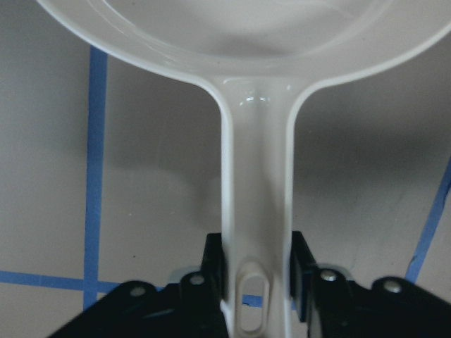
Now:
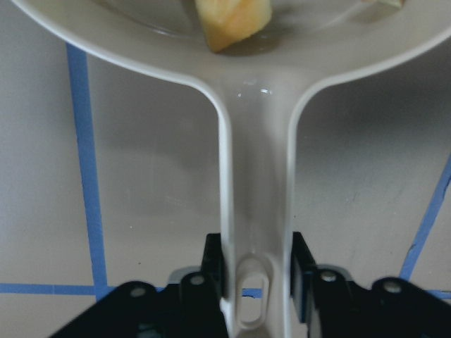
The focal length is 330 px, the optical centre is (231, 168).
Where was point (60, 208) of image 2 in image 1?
[61, 190]
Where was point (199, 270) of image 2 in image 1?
on the gripper
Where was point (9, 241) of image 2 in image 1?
[4, 222]
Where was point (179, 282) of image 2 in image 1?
on the gripper
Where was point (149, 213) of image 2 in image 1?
[150, 202]
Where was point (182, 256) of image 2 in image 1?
[179, 252]
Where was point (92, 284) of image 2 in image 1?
[82, 277]
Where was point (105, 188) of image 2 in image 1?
[108, 171]
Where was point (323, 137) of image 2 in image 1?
[325, 134]
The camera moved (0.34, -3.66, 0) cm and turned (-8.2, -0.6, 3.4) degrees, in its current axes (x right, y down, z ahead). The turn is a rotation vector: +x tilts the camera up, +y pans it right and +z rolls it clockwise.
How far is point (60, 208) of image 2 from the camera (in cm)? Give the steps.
Match in image 1: (61, 190)
Lens distortion: small
With the camera's turn undone = (61, 190) rotated by (8.2, 0.6, -3.4) degrees = (66, 153)
Parallax in y = 153 - 208 = -55 px
Pixels from centre = 153 - 168 = -15 px
Depth = (focal length * move down - pixels from centre * move ahead) / parallax = (330 * (-3.66) - (-15) * 0) / (-55) = (-1207.8 - 0) / (-55) = -1207.8 / (-55) = 22.0 cm
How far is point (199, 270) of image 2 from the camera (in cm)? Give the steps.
Match in image 1: it moves with the camera, so can't triangulate
Estimated depth ~ 11.4 cm
